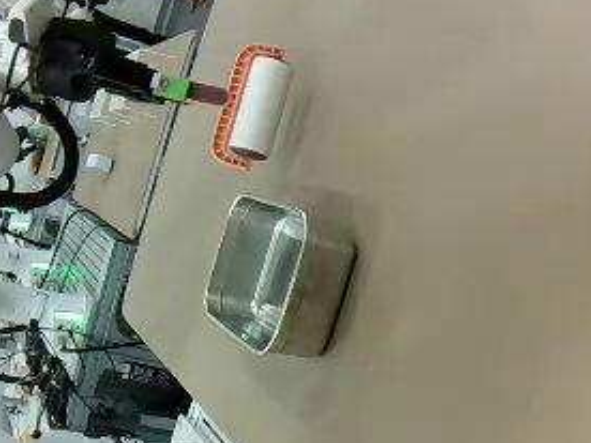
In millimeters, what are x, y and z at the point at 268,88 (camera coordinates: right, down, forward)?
(-27, -138, 798)

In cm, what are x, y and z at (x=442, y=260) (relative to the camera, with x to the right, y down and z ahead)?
(10.6, 2.7, 55.3)

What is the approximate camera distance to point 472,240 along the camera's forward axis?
1.733 feet

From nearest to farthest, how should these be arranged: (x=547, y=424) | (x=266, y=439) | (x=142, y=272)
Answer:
(x=547, y=424), (x=266, y=439), (x=142, y=272)

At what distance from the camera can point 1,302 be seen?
2.087 metres

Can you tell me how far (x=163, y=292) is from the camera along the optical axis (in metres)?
1.081

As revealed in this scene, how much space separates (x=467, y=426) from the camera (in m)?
0.477

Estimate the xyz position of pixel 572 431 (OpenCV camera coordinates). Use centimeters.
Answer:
(15.5, 11.3, 40.1)

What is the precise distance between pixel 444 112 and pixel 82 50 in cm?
43.6

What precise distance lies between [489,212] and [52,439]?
757 mm

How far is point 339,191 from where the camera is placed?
0.711m

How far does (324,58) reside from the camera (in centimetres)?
81.6

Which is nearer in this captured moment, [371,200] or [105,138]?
[371,200]

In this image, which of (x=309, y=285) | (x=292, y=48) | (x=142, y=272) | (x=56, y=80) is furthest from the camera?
(x=142, y=272)

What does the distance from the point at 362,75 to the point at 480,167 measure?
224mm

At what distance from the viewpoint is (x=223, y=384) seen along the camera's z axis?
81.5 cm

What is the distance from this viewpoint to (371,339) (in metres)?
0.603

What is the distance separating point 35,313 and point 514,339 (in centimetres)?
189.9

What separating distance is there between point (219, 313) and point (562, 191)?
0.397m

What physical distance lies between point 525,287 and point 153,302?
2.406 ft

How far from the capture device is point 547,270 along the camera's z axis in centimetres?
45.7

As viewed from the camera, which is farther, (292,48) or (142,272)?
(142,272)

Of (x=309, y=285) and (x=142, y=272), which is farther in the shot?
(x=142, y=272)
